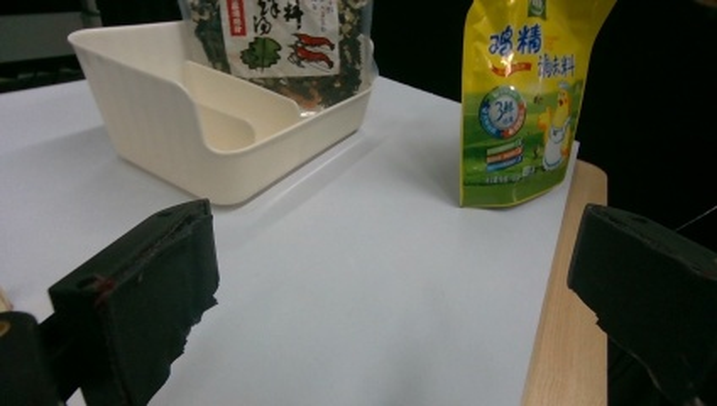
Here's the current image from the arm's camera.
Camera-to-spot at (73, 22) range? 145.4 cm
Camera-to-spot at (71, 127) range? 32.3 cm
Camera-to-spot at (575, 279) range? 8.6 cm
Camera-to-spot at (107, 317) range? 5.3 cm
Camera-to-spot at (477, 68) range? 28.2 cm
